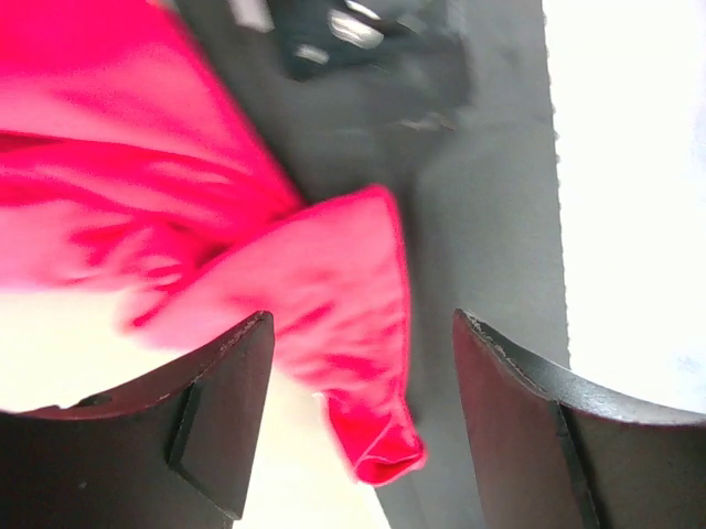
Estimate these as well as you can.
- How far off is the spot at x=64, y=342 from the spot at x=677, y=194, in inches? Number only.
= 14.3
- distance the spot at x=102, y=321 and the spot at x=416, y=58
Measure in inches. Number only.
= 9.7
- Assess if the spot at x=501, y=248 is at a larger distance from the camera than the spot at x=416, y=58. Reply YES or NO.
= YES
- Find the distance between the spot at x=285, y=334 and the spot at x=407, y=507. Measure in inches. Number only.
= 8.1
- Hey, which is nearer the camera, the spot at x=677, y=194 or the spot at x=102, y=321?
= spot at x=677, y=194
